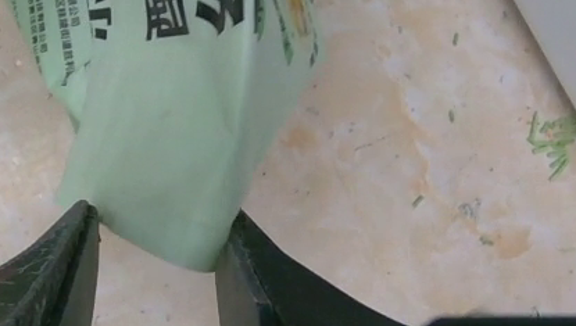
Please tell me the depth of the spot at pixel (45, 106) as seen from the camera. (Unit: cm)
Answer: 24.2
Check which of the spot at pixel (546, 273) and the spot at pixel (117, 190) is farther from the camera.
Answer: spot at pixel (546, 273)
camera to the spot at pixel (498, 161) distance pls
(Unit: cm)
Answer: 30.5
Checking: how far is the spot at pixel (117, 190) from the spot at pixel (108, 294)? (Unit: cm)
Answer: 12.7
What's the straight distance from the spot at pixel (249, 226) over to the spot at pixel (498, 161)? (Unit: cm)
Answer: 20.8
